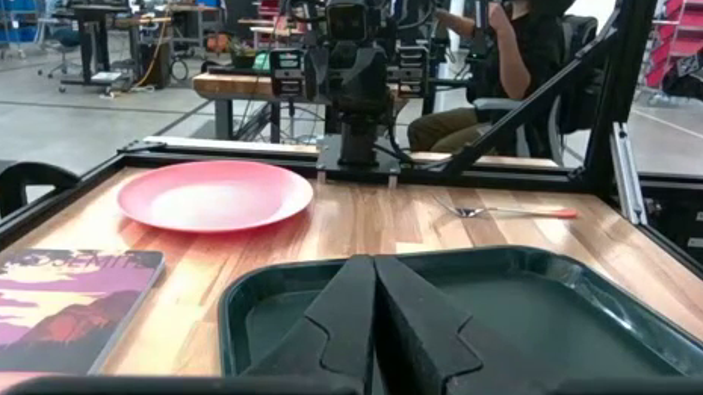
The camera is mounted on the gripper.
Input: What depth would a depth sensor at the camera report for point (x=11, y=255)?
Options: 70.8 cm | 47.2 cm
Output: 47.2 cm
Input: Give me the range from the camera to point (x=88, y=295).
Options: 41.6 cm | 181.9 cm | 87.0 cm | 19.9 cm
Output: 41.6 cm
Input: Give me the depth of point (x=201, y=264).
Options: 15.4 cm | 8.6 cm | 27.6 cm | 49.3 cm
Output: 49.3 cm
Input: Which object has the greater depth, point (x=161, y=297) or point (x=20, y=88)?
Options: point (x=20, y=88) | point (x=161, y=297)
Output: point (x=20, y=88)
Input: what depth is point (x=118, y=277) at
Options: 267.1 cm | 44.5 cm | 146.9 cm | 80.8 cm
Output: 44.5 cm
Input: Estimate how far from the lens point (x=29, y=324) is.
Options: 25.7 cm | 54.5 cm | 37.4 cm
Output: 37.4 cm
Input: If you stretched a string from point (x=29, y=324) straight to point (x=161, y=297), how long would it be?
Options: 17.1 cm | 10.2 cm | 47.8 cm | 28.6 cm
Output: 10.2 cm
